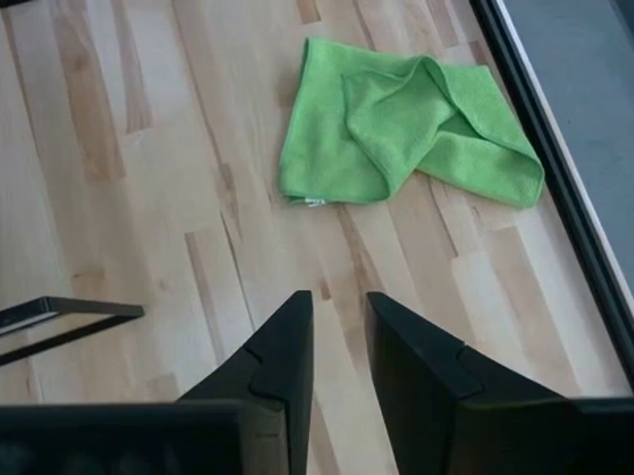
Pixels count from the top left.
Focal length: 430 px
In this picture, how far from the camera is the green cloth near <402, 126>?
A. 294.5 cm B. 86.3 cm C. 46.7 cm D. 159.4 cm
C. 46.7 cm
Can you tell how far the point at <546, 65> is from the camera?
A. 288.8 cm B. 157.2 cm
B. 157.2 cm
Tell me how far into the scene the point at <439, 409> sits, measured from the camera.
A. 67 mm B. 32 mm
A. 67 mm
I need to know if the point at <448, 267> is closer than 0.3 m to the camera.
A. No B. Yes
A. No
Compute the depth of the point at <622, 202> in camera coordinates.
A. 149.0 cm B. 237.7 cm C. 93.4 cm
A. 149.0 cm
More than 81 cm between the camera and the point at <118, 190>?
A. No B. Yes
A. No
